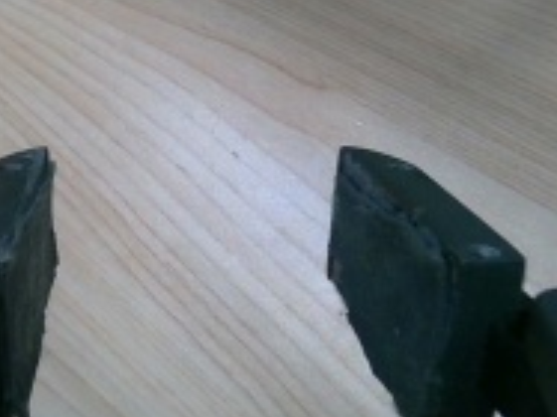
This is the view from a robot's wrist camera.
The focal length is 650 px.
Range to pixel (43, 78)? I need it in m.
0.231
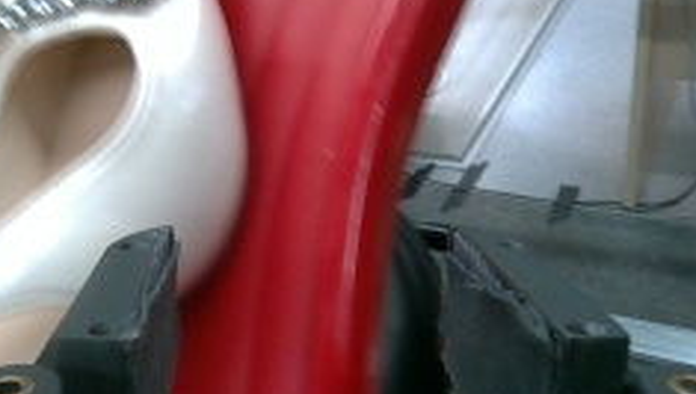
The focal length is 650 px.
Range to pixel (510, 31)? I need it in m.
2.374
